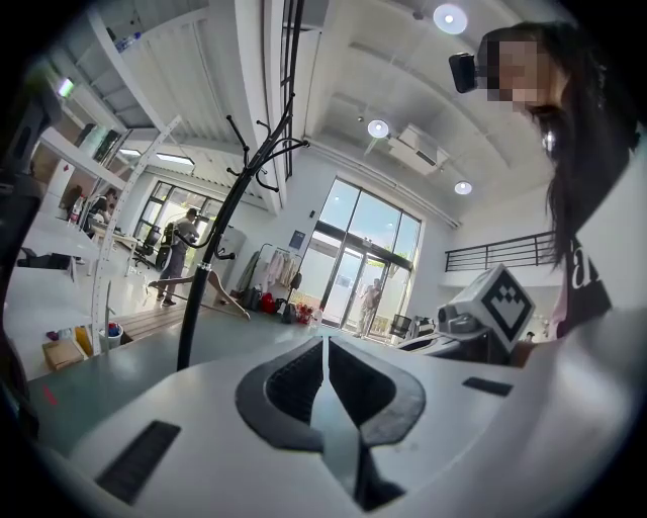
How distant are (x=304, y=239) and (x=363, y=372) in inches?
151.29

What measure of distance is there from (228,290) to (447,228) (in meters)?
7.550

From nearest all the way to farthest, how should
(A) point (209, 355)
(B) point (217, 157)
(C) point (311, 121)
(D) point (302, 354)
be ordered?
(D) point (302, 354), (A) point (209, 355), (B) point (217, 157), (C) point (311, 121)

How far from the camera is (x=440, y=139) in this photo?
2742mm

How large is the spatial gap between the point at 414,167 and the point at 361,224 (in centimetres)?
240.3

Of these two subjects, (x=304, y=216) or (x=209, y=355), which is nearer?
(x=209, y=355)

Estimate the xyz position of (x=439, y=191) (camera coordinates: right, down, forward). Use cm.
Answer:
(408.9, -246.6, 449.4)

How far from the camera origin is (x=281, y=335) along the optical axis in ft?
7.833

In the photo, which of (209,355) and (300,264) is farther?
(300,264)

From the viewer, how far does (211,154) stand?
223.0 centimetres

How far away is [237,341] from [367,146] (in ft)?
18.242

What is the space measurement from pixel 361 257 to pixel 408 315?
235.5 centimetres

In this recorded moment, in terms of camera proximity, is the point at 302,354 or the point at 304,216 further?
the point at 304,216

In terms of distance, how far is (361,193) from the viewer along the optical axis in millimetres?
4579

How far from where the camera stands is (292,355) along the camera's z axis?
7.5 cm

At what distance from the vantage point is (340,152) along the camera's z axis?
12.435 ft

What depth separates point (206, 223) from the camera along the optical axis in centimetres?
350.9

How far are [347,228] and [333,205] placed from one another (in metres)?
0.768

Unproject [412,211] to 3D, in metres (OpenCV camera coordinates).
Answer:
(3.020, -1.668, 4.747)

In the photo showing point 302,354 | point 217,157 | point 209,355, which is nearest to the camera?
point 302,354

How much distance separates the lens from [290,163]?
11.611 feet

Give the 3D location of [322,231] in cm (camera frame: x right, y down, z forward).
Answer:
(-7.2, -78.9, 411.4)

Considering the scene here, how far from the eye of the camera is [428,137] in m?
2.757
